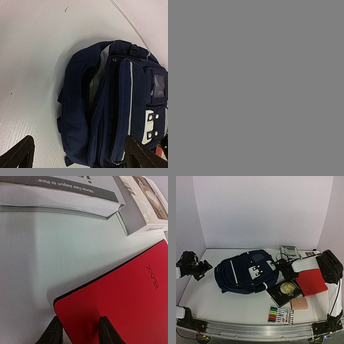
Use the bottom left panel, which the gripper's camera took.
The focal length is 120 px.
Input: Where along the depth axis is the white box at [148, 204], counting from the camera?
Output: 18.1 centimeters
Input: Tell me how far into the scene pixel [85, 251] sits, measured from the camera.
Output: 13.7 centimeters
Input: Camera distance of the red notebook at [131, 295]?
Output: 13.7 centimeters
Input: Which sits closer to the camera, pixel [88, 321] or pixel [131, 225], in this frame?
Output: pixel [88, 321]
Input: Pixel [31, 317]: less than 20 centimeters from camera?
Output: yep
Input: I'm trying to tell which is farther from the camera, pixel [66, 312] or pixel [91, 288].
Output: pixel [91, 288]
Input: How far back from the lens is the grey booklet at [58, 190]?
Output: 9.9 centimeters
